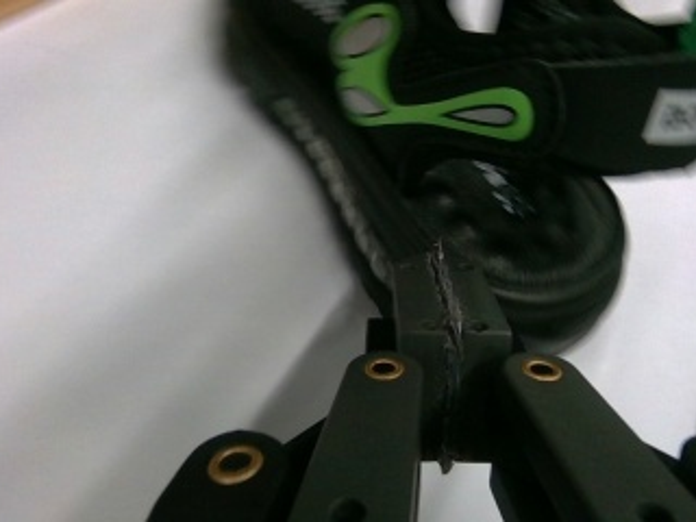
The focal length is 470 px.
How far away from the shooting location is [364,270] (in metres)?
0.139

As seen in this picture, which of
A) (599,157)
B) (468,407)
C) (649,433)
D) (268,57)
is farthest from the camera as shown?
(268,57)

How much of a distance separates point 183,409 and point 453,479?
66 millimetres

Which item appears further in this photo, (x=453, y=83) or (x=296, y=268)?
(x=296, y=268)

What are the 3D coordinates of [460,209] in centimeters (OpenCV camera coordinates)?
(3.0, -1.3, 12.2)

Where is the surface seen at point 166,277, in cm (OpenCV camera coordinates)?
(-4.9, 0.4, 13.4)

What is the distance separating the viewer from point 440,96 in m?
0.123

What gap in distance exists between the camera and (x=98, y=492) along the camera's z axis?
10.9 centimetres

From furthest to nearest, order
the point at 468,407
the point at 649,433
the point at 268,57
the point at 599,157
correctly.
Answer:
the point at 268,57
the point at 649,433
the point at 599,157
the point at 468,407

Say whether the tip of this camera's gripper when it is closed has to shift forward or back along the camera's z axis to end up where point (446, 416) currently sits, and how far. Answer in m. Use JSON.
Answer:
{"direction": "back", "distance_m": 0.034}

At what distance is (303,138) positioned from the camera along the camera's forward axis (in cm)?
15.6

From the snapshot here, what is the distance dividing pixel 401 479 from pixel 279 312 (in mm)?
86

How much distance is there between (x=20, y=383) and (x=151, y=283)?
0.036 metres

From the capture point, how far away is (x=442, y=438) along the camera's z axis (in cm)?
7.8

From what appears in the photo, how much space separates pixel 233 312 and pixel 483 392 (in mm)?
77

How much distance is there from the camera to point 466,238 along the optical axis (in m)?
0.117

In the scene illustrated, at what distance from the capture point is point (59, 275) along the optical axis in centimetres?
13.0

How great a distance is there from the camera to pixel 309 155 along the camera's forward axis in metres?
0.157

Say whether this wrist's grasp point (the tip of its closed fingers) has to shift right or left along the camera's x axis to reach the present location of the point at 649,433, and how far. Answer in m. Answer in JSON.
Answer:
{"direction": "right", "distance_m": 0.067}

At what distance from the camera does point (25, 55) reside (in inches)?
6.34

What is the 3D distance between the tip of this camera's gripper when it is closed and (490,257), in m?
0.017

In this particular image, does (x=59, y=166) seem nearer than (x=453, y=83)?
No

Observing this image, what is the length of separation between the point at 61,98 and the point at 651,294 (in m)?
0.202

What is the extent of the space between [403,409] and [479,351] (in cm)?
2.0

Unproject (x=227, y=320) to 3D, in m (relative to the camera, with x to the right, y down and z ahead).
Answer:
(-0.032, 0.016, 0.131)

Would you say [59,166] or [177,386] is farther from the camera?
[59,166]

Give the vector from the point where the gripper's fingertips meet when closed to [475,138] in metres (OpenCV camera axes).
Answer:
(0.014, -0.040, 0.010)
